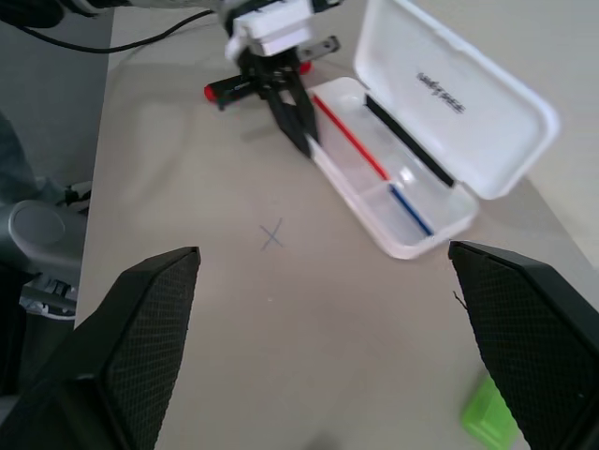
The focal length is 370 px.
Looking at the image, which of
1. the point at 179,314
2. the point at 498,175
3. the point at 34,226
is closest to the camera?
the point at 179,314

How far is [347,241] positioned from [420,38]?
175mm

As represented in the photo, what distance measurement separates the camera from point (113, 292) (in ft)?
0.235

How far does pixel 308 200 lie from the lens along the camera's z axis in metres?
0.344

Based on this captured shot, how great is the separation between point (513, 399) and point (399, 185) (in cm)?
28.4

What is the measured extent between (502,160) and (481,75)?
6.5 centimetres

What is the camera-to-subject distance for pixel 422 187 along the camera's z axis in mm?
344

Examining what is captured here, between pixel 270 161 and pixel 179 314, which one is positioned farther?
pixel 270 161

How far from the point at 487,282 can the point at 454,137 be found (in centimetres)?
25.5

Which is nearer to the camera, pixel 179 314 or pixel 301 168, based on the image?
pixel 179 314

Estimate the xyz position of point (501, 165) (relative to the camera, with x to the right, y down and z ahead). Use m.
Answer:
(0.159, -0.043, 0.280)

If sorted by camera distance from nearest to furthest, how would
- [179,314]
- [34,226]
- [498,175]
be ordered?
1. [179,314]
2. [498,175]
3. [34,226]

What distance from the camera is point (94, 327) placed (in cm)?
6.3

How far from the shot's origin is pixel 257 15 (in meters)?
0.277

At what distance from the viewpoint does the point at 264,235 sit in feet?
1.062

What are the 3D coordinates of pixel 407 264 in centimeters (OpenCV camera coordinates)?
(9.7, 3.6, 31.6)

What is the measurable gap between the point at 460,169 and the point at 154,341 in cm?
30.5

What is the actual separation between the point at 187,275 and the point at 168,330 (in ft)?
0.061

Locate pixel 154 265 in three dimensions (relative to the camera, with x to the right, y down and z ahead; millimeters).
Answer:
(-30, 9, 81)

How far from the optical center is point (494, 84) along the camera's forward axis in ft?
0.850

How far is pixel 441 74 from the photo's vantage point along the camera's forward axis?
29.4 centimetres

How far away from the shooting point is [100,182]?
1.121 ft
